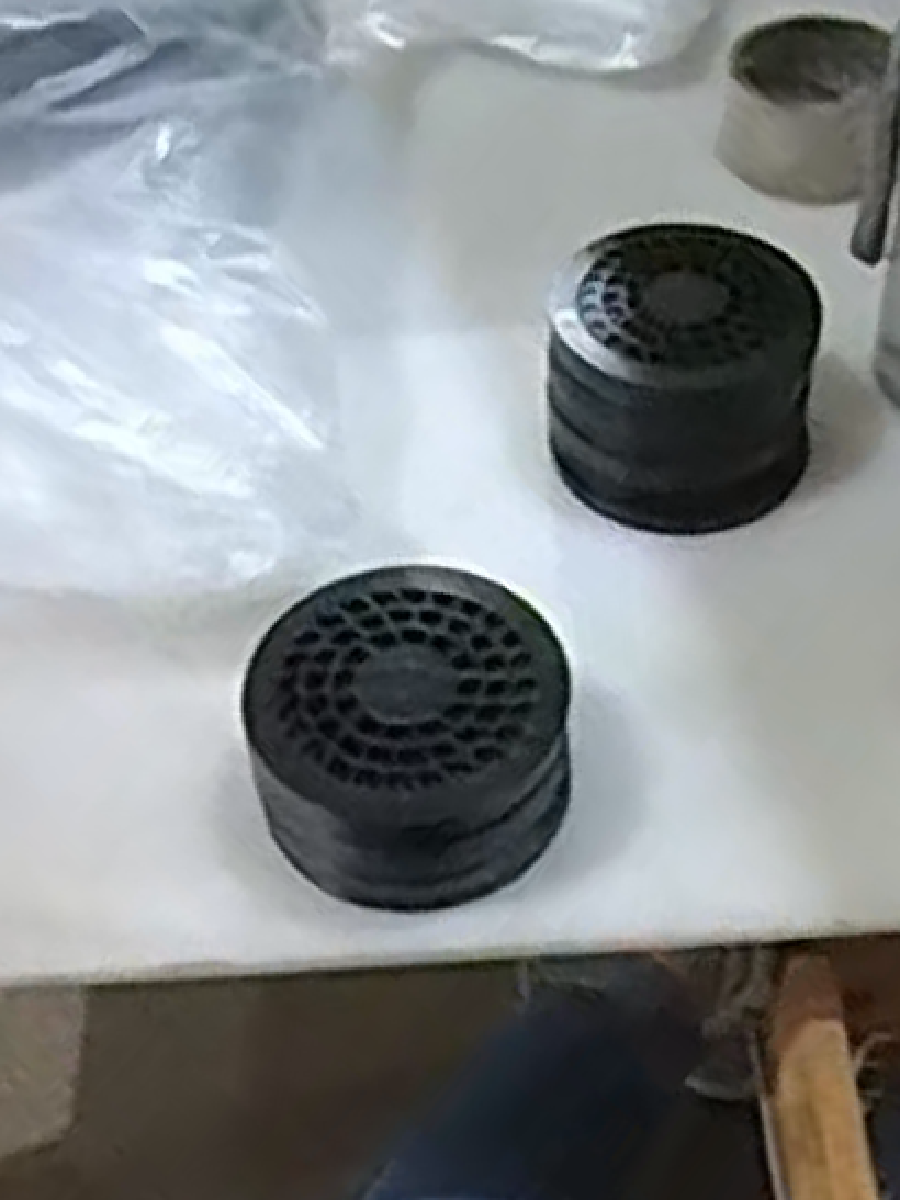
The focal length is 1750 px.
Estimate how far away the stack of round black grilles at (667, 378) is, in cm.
66.3
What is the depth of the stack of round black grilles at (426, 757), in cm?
55.4
